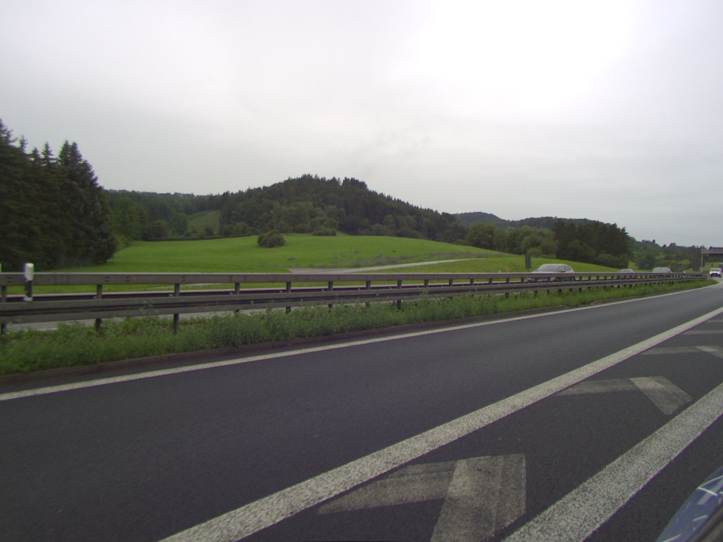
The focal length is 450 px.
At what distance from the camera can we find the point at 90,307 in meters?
7.39

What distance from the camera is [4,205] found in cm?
4530

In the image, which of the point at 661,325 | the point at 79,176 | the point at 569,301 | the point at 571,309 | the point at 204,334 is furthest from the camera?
the point at 79,176

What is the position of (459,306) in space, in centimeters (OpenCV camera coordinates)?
(287, 99, 1325)

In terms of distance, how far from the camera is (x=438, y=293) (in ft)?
45.7

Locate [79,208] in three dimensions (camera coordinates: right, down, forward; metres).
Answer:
(-37.05, -7.95, 58.16)

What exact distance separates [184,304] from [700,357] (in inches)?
357

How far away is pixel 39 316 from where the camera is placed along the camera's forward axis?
6.79m

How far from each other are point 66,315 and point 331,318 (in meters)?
4.86

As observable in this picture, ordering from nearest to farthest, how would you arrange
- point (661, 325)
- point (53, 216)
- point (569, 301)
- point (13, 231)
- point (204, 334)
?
point (204, 334)
point (661, 325)
point (569, 301)
point (13, 231)
point (53, 216)

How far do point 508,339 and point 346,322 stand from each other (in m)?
3.38

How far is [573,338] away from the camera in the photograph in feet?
31.9

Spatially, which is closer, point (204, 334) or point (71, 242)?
point (204, 334)

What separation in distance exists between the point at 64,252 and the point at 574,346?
63.6 metres

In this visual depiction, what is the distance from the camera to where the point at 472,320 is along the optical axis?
522 inches

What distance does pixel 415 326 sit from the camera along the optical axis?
11524 millimetres

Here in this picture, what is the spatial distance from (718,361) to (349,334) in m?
6.53

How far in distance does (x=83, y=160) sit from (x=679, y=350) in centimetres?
7304

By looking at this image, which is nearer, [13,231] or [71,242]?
[13,231]

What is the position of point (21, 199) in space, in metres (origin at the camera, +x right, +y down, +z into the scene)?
(-34.93, -7.04, 45.35)

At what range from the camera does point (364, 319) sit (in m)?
10.4

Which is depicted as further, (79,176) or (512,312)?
(79,176)

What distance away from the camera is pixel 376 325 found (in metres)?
10.7
